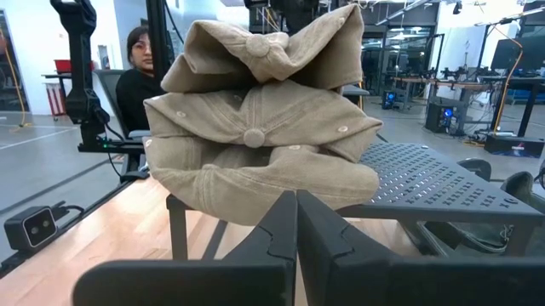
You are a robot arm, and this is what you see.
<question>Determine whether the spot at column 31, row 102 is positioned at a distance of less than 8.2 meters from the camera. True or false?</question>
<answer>true</answer>
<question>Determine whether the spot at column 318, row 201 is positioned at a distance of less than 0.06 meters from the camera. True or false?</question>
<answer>false</answer>
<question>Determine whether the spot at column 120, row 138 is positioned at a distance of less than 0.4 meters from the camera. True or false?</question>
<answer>false</answer>
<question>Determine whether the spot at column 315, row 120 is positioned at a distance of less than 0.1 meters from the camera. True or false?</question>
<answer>false</answer>
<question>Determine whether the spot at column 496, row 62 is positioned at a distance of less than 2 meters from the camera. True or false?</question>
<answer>false</answer>
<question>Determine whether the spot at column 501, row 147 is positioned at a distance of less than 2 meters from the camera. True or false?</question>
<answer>false</answer>
